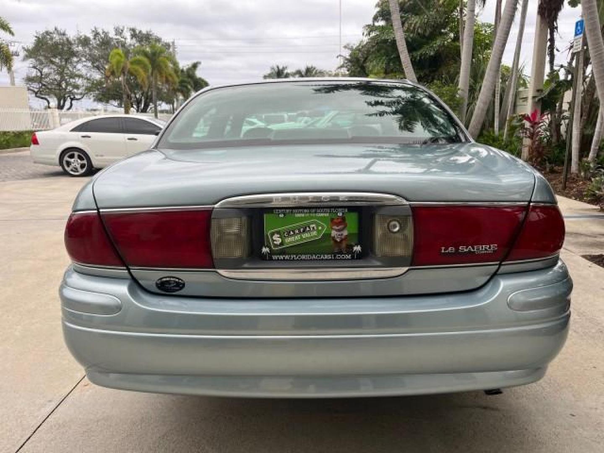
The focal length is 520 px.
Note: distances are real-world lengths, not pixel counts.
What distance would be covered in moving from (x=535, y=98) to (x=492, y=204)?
9824mm

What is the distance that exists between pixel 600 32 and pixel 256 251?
4823mm

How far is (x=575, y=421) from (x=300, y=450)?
48.1 inches

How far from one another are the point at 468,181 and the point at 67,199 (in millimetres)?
7913

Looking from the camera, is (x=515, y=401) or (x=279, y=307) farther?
(x=515, y=401)

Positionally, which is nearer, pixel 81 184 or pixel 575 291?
pixel 575 291

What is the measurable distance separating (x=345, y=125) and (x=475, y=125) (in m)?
7.18

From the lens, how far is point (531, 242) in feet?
5.89

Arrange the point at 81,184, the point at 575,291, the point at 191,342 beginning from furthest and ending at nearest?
the point at 81,184, the point at 575,291, the point at 191,342

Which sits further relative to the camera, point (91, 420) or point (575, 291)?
point (575, 291)

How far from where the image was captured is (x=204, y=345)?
1.71 metres

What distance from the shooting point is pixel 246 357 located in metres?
1.71

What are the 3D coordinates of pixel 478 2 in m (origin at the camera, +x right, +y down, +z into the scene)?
(4.35, -5.52, 12.82)

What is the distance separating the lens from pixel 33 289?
410 centimetres

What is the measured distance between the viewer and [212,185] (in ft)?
5.79

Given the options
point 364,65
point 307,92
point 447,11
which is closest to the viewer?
point 307,92

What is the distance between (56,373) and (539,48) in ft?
34.9

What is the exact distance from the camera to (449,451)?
83.1 inches

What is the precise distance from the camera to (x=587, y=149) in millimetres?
9531

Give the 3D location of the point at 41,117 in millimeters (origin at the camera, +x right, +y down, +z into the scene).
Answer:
(-13303, -5576, 26516)

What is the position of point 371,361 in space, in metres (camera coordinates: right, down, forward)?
(0.23, 0.44, 1.70)

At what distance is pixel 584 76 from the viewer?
9477mm

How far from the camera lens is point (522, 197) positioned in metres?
1.80
